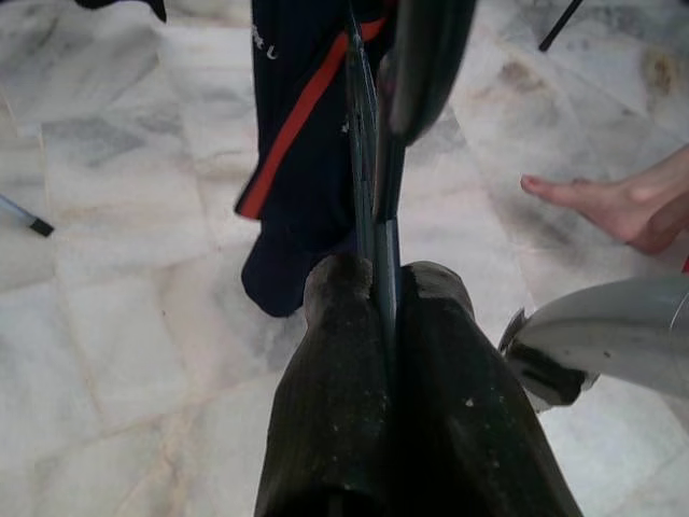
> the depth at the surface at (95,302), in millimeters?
About 748mm.
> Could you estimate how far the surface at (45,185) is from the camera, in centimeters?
About 81.1cm.
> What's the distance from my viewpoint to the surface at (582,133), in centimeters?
About 105.5cm.
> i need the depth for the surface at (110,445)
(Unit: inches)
About 26.8in.
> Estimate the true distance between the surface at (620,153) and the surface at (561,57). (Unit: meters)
About 0.305m.
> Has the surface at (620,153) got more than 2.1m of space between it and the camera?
No.
